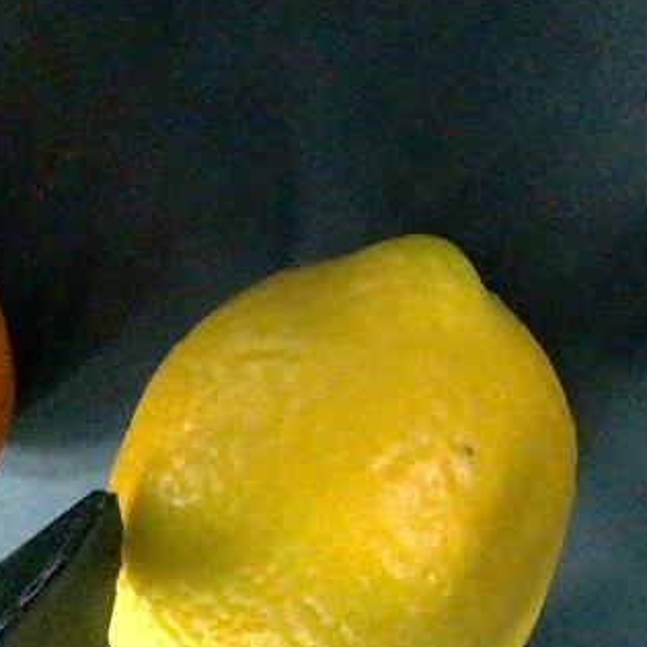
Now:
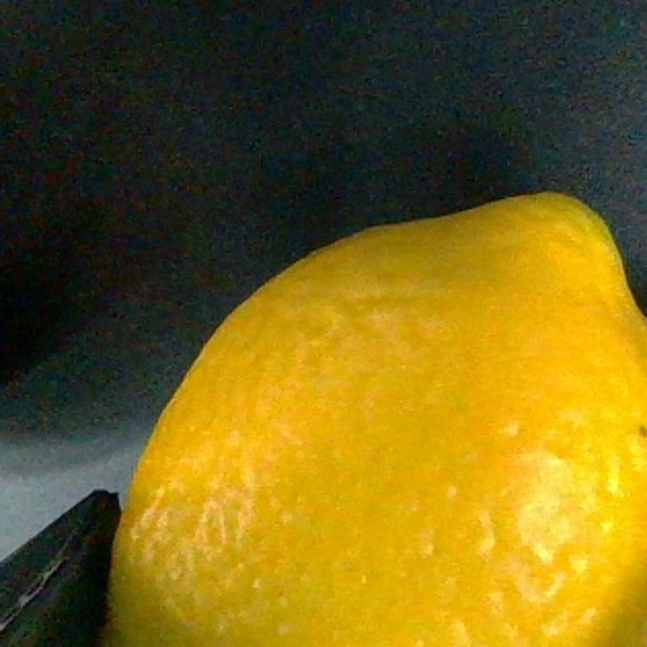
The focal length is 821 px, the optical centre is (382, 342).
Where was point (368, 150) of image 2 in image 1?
[323, 162]
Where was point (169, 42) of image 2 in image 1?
[139, 82]
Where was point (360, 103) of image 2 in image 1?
[310, 120]
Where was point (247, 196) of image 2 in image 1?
[224, 214]
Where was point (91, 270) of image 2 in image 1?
[99, 292]
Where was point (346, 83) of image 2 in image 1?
[296, 103]
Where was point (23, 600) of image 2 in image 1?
on the gripper
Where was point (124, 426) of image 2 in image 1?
hidden
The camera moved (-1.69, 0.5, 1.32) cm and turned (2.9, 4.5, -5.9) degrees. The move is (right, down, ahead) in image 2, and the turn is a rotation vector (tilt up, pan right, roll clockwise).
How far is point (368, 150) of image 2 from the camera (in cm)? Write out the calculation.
Same point in image 1: (323, 162)
Lens distortion: small
With the camera's turn undone = (323, 162) rotated by (-2.9, -4.5, 5.9) degrees = (275, 195)
Shift in x = 275 − 368 = -93 px
Pixels from centre = 275 − 382 = -107 px
Depth = (focal length × move right − pixels from centre × move ahead) ÷ shift = (821 × (-1.69) − (-107) × 1.32) ÷ (-93) = (-1387.49 − (-141.24)) ÷ (-93) = -1246.25 ÷ (-93) = 13.4 cm
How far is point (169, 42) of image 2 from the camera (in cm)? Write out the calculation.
Same point in image 1: (139, 82)
Lens distortion: small
With the camera's turn undone = (139, 82) rotated by (-2.9, -4.5, 5.9) degrees = (98, 94)
Shift in x = 98 − 169 = -71 px
Pixels from centre = 98 − 382 = -284 px
Depth = (focal length × move right − pixels from centre × move ahead) ÷ shift = (821 × (-1.69) − (-284) × 1.32) ÷ (-71) = (-1387.49 − (-374.88)) ÷ (-71) = -1012.61 ÷ (-71) = 14.3 cm
